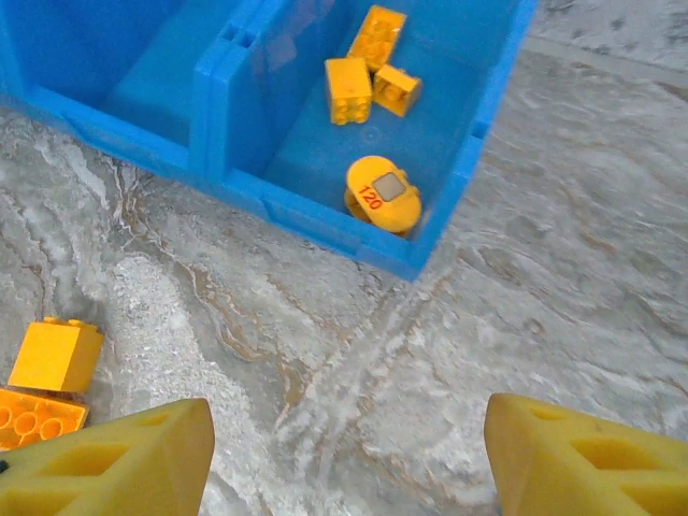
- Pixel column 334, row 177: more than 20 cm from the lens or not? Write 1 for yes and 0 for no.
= 1
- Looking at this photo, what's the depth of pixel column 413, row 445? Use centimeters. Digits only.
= 27.7
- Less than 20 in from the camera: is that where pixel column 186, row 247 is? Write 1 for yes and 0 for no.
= 1
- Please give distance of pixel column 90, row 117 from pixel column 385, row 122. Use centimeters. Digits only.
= 22.0
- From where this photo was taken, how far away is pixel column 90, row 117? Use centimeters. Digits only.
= 28.3
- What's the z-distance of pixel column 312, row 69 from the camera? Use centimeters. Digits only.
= 34.2
